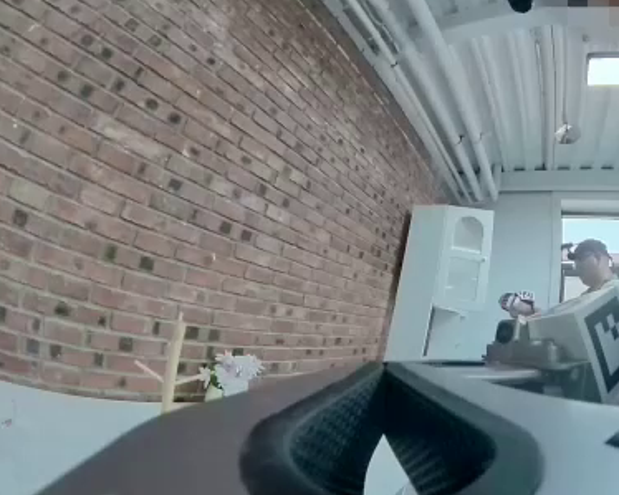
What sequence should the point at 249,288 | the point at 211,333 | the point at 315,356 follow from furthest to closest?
the point at 315,356 → the point at 249,288 → the point at 211,333

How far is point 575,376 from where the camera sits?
8.3 cm

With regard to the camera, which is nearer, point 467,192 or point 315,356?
point 315,356

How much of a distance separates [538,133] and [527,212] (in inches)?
33.40

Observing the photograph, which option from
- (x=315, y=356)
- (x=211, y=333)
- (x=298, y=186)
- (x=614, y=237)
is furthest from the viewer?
(x=614, y=237)

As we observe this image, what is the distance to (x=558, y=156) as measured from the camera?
1581mm

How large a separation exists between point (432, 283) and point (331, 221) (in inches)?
28.39

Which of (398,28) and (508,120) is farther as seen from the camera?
(508,120)

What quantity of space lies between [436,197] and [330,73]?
1466 mm

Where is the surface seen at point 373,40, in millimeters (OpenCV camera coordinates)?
(273, -1120, 1087)

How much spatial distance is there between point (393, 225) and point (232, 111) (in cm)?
112.4

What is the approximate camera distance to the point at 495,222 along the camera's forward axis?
2121mm

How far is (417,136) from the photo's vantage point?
1.715 meters

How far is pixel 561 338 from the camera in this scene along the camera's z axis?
0.100m

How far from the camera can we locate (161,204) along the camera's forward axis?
71.6 cm

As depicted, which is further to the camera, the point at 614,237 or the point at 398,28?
the point at 614,237

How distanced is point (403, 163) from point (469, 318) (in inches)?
65.37

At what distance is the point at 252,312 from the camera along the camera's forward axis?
931 mm

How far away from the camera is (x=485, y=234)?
1.287 meters

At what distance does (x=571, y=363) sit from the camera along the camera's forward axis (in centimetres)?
8.7

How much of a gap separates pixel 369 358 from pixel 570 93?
242.8 centimetres

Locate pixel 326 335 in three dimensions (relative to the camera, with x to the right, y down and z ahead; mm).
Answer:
(73, 427, 1191)

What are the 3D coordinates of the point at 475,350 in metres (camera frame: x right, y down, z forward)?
(1.526, 1.015, 1.920)
